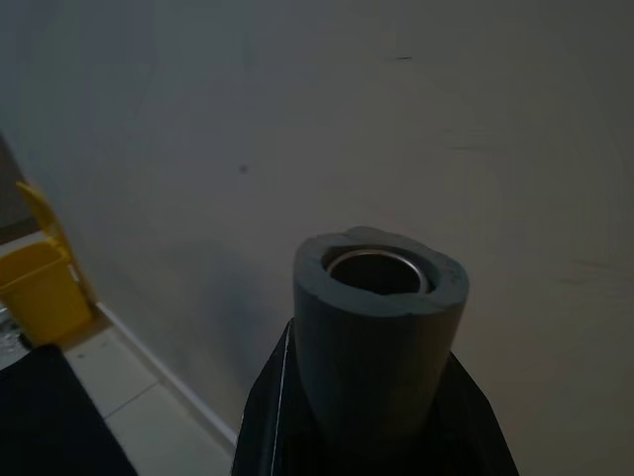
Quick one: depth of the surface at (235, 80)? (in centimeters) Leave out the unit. 34.4
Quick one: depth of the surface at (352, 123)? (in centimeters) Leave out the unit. 27.7
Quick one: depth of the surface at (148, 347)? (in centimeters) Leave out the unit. 111.7
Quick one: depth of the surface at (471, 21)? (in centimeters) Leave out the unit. 19.7
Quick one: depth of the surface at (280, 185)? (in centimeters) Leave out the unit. 36.4
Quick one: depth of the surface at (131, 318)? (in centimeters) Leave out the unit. 111.1
